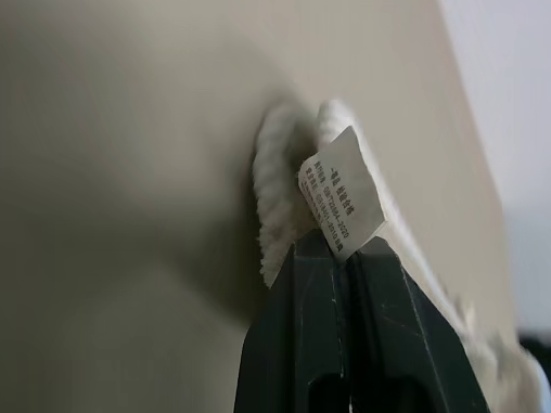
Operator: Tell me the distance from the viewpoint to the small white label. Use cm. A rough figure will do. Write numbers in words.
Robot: eight centimetres
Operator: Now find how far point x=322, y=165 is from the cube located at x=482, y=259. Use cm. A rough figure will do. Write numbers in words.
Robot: cube not found
